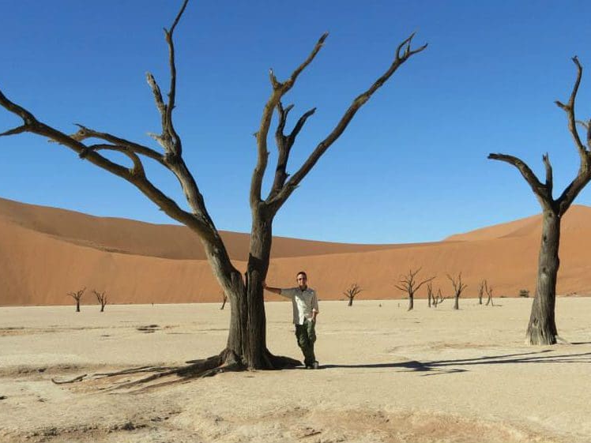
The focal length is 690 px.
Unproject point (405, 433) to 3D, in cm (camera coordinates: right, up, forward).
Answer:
(98, -189, 614)

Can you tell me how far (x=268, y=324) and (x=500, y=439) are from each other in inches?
687

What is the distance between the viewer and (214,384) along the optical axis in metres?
8.83

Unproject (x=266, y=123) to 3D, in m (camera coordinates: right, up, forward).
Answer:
(-0.44, 1.50, 10.56)

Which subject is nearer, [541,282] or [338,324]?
[541,282]

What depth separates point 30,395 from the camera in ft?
27.5

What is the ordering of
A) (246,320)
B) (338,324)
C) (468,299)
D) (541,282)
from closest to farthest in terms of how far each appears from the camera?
(246,320) → (541,282) → (338,324) → (468,299)

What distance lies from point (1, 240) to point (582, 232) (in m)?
66.1

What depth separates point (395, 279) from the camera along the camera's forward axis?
239 feet

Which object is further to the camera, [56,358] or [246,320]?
[56,358]

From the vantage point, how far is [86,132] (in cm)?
922

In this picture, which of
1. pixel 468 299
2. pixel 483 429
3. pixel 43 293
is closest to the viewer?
pixel 483 429

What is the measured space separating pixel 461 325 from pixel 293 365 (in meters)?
11.2

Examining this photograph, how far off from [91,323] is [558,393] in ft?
68.4

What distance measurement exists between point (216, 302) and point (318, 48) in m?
53.8

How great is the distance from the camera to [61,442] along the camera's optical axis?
586 centimetres

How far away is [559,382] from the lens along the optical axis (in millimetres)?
8475

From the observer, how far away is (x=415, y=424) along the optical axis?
642 centimetres

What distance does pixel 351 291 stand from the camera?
4776 cm

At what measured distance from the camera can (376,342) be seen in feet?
49.8

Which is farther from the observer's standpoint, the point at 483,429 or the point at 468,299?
the point at 468,299

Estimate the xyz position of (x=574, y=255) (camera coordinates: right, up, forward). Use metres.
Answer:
(29.29, -3.58, 73.04)

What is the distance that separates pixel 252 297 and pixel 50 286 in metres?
63.3
